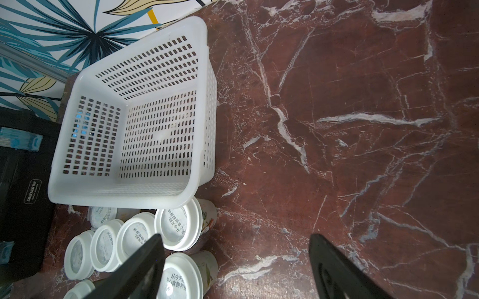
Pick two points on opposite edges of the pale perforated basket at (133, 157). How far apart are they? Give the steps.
Physical size ≈ 27.0 cm
Edge pixels: (130, 207), (135, 42)
Apparent size = √((135 - 130)² + (207 - 42)²) = 165 px
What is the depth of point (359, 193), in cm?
21.6
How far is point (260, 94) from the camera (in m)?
0.303
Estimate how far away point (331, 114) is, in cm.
24.9
